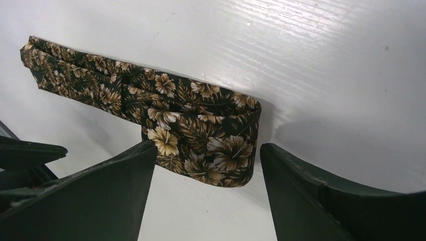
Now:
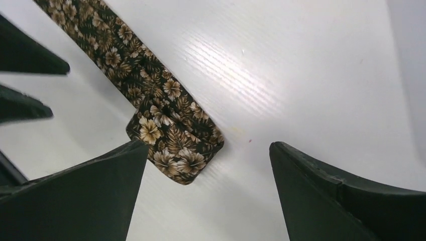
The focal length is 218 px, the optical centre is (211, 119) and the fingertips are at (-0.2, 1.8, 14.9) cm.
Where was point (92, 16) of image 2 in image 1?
[72, 70]
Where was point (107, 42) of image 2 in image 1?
[95, 83]
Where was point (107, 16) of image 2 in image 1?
[81, 61]
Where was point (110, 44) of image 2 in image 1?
[97, 84]
